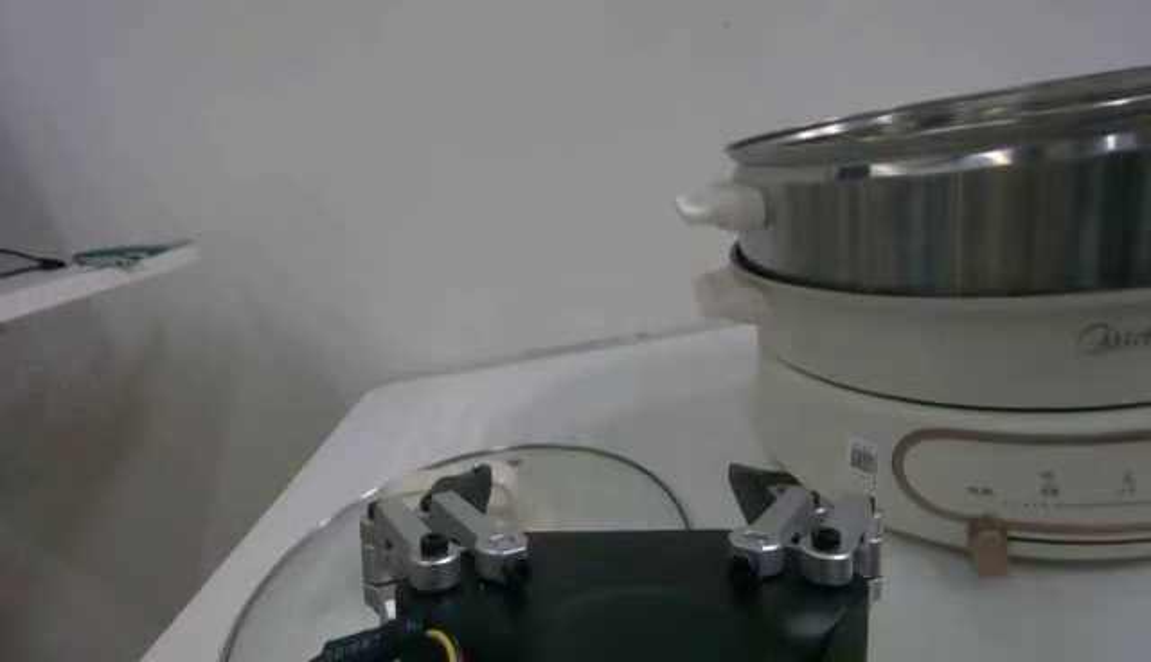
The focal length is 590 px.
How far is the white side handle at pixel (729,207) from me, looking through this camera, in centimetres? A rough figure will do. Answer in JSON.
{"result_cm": 34}
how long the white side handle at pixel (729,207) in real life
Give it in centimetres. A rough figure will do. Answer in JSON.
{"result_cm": 5}
